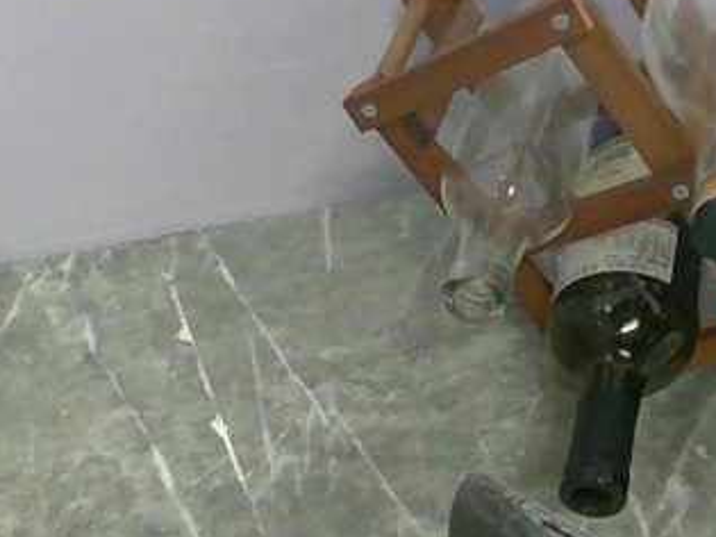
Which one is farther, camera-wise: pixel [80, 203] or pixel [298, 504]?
Pixel [80, 203].
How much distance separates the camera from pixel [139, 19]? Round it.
56 centimetres.
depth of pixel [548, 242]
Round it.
54 centimetres.
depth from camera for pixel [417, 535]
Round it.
52 centimetres.
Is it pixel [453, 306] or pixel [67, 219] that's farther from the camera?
Pixel [67, 219].
